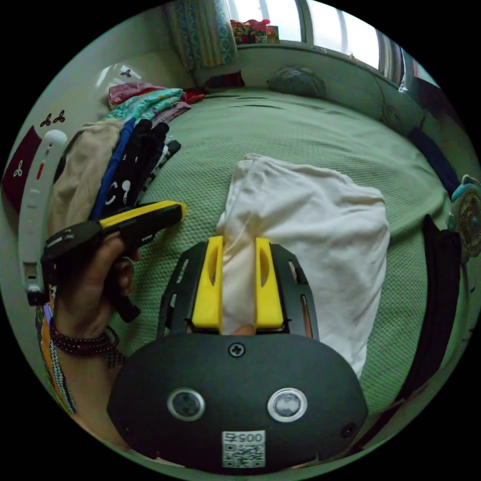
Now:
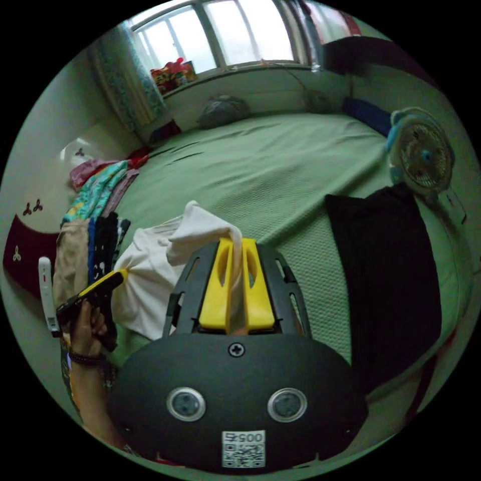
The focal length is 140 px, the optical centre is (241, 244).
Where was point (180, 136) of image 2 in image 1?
[243, 89]
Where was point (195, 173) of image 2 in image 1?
[282, 122]
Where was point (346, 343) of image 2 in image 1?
[412, 355]
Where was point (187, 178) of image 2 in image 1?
[271, 123]
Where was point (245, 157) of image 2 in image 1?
[341, 133]
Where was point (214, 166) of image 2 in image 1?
[306, 125]
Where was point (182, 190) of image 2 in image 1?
[268, 132]
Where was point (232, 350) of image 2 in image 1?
on the gripper
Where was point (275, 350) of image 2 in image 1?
on the gripper
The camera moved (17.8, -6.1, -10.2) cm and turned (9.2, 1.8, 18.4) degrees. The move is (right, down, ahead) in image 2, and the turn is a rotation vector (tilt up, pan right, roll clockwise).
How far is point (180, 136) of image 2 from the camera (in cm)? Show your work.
Same point in image 1: (243, 89)
Lens distortion: too large to triangulate
Estimated depth ≈ 98.4 cm
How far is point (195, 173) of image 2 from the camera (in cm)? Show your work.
Same point in image 1: (282, 122)
Lens distortion: too large to triangulate
Estimated depth ≈ 48.9 cm
